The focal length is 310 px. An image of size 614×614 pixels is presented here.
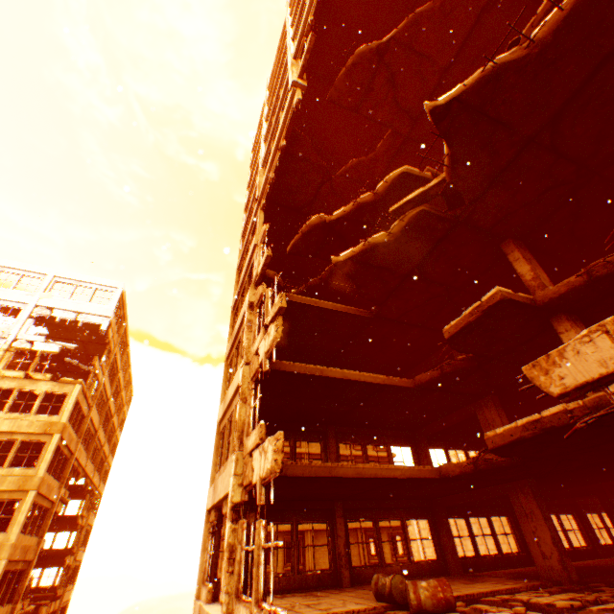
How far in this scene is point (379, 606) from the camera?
7117 mm

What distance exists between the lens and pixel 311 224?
12188 millimetres

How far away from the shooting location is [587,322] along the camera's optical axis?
341 inches

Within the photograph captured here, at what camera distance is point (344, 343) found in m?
14.6

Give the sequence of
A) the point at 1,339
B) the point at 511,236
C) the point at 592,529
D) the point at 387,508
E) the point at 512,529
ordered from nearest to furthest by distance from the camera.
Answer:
the point at 511,236, the point at 387,508, the point at 512,529, the point at 592,529, the point at 1,339

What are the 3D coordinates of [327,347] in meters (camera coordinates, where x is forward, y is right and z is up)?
(14.77, 0.99, -1.96)

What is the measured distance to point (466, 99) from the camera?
22.2 ft

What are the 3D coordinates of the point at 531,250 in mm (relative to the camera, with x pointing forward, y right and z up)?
(10516, 7706, 1922)

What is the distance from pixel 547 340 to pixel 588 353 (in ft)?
24.5

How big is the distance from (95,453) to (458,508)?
31.7 m

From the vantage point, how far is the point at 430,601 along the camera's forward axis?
21.4 ft

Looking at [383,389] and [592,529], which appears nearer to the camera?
[383,389]

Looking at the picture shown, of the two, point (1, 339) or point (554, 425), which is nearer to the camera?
point (554, 425)

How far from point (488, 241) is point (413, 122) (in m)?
6.21

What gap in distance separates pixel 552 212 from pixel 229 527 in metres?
12.2

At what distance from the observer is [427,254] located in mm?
10375

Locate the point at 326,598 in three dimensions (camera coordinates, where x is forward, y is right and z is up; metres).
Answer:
(8.63, 0.55, -8.19)

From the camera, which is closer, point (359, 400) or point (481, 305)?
point (481, 305)

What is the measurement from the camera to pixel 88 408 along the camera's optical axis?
24.1 m

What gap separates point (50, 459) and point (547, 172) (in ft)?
88.0

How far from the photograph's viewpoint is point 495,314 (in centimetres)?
811

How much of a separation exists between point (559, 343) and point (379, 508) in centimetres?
958

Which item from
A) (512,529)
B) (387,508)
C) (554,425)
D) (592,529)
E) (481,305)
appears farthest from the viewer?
(592,529)
